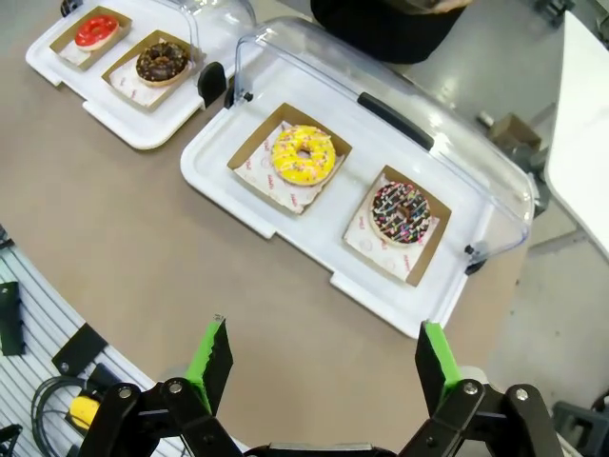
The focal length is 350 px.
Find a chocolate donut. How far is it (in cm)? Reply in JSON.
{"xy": [162, 61], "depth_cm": 50.2}
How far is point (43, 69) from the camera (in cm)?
46.6
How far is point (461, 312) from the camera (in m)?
0.508
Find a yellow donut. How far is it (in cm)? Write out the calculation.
Position in the image: (309, 167)
Edges: (271, 155), (335, 155)
Size in pixels = 335 - 271 = 64 px
Actual size ~ 9.4 cm
Distance from the camera = focal length * actual size / size in pixels = 350 * 9.4 / 64 = 51.4 cm
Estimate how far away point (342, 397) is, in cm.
44.7
